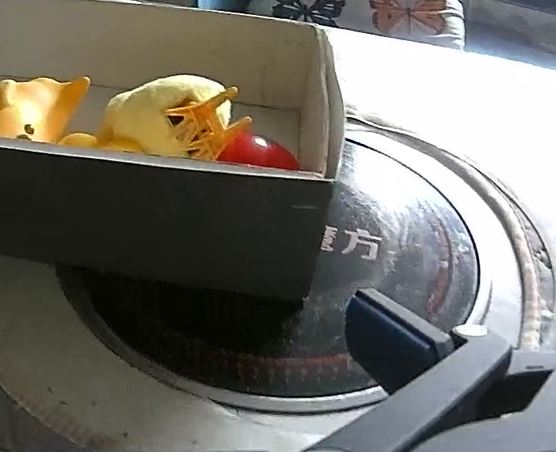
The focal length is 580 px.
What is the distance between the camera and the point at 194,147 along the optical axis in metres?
0.28

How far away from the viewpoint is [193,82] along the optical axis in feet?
0.97

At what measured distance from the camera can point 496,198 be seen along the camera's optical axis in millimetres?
362

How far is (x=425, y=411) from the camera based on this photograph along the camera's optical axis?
0.07m

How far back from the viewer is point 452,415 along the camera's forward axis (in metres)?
0.08

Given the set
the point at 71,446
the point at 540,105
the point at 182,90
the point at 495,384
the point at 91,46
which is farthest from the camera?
the point at 540,105

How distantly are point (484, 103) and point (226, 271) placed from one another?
1.045 ft

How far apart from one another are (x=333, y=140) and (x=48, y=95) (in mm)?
166

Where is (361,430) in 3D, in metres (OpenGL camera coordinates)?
(0.011, -0.026, -0.070)

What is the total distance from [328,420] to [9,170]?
169mm

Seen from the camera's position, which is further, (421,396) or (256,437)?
(256,437)

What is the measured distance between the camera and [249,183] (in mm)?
233

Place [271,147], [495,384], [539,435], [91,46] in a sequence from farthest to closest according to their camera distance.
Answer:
[91,46]
[271,147]
[495,384]
[539,435]

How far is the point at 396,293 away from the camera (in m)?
0.29

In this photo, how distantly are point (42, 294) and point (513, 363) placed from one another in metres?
0.22

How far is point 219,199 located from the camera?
0.24m

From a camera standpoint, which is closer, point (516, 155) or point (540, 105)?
point (516, 155)

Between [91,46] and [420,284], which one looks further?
[91,46]

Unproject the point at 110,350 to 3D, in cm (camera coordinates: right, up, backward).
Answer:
(-6.8, -5.3, -23.6)

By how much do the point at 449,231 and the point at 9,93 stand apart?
0.26 meters

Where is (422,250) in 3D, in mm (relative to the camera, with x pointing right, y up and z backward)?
(80, -15, -318)

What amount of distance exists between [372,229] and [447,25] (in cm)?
129.7

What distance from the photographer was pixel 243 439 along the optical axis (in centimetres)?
21.2
